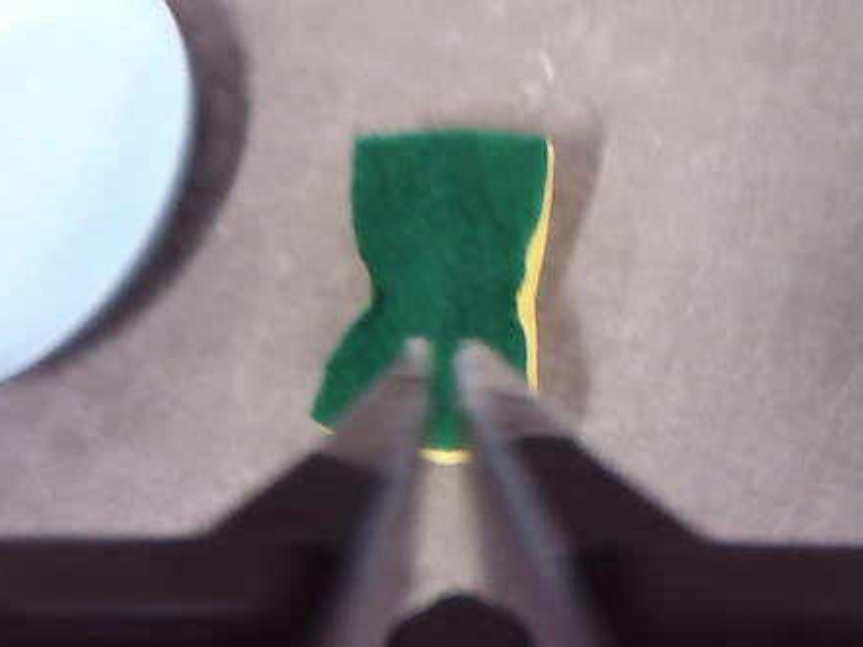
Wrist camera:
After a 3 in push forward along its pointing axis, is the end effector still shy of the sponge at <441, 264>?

Yes.

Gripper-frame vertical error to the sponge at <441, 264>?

Down by 1.8 in.

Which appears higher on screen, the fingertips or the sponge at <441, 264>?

The sponge at <441, 264>.

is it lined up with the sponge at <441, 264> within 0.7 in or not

No.

